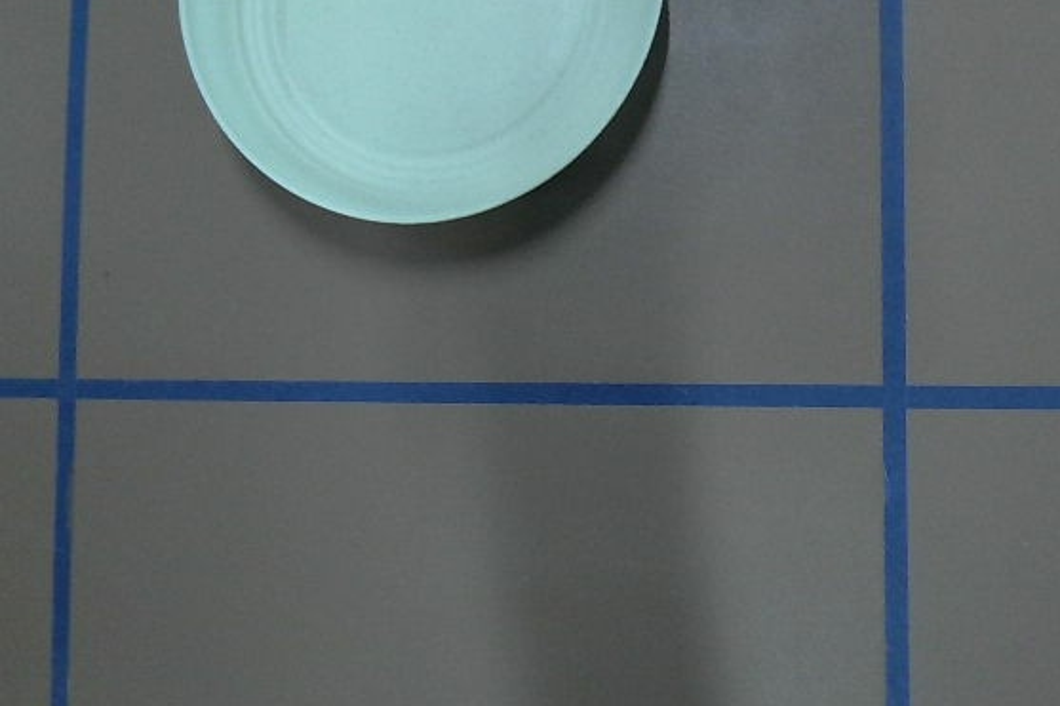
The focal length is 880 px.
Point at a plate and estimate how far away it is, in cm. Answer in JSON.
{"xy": [408, 50], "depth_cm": 42.2}
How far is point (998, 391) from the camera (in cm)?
38.5
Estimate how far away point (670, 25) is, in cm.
40.9
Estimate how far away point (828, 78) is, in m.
0.398
